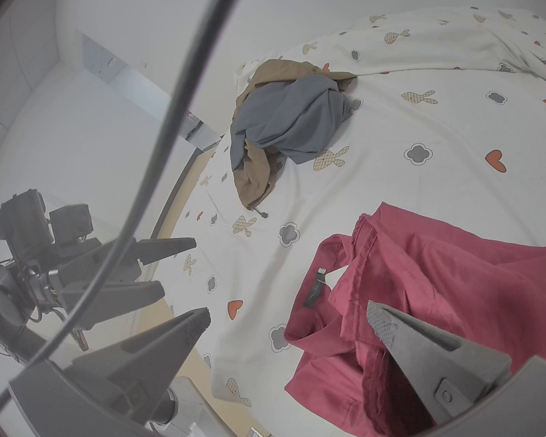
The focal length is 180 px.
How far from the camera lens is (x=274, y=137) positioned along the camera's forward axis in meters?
0.379

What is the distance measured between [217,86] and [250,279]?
1.583 meters

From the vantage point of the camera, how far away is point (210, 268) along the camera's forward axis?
18.21 inches

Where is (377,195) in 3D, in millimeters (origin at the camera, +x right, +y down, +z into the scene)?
(164, -38, 251)

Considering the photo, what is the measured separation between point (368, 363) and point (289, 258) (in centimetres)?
20.9

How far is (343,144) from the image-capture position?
1.126 ft

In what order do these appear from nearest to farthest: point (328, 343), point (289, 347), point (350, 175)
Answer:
point (328, 343), point (289, 347), point (350, 175)

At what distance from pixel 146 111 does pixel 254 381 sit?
11.927 feet

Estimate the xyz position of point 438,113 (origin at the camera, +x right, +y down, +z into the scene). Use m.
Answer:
(0.307, -0.205, 0.220)

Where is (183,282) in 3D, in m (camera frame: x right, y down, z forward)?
(-0.301, 0.209, 0.539)

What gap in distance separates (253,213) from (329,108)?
0.977ft

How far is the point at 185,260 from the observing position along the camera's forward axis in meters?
0.584

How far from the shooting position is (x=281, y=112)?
35.1cm

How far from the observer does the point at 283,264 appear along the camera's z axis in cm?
30.9

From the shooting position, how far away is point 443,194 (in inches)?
7.12

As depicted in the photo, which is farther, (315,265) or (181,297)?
(181,297)

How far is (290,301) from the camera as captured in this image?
27.2 cm

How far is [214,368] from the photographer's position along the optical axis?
0.286m

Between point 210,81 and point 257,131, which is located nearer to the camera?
point 257,131

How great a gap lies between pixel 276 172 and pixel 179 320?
410mm

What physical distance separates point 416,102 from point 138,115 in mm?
3559

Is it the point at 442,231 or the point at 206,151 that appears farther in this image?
the point at 206,151

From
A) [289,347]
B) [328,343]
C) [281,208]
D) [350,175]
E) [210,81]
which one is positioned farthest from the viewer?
[210,81]
